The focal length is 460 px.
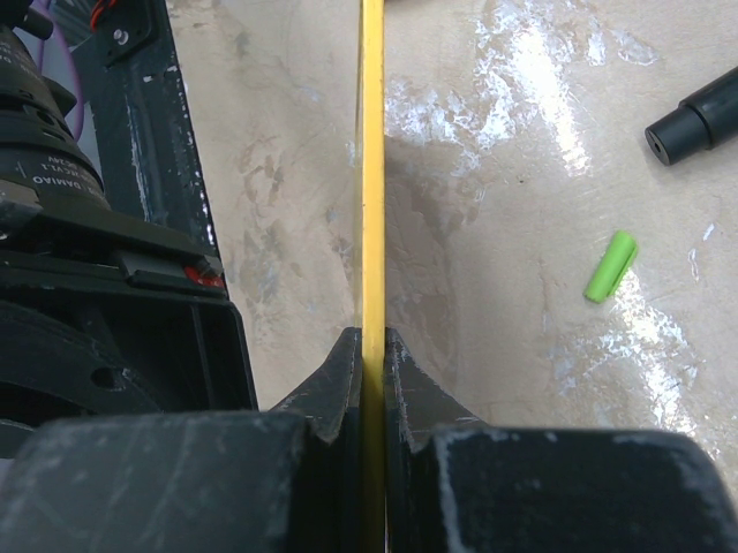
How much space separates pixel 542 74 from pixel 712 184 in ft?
0.389

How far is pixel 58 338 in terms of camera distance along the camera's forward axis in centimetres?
10.5

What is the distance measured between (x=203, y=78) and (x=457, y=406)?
415 mm

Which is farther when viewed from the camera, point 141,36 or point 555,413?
point 141,36

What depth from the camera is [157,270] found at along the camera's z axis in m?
0.140

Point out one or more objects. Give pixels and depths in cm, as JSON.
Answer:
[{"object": "green cap", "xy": [610, 266], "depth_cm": 25.6}]

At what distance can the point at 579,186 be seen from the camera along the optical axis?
27.3 cm

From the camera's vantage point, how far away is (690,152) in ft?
0.773

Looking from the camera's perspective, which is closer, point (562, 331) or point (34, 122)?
point (34, 122)

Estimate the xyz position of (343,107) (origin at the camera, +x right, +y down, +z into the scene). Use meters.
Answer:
(-0.027, -0.133, 0.342)

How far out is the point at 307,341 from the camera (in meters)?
0.340

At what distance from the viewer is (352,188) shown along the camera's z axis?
13.16 inches

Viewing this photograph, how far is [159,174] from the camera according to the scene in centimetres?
40.9

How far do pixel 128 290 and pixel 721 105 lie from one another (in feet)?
0.903

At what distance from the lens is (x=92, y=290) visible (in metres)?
0.113

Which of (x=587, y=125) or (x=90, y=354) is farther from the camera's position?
(x=587, y=125)

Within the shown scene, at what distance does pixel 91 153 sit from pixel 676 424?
0.533 metres

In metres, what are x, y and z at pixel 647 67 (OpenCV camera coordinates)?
(0.158, -0.127, 0.263)
